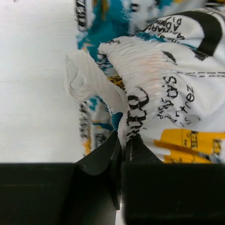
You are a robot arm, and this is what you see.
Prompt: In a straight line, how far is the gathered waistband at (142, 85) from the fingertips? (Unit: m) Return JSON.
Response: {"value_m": 0.049}

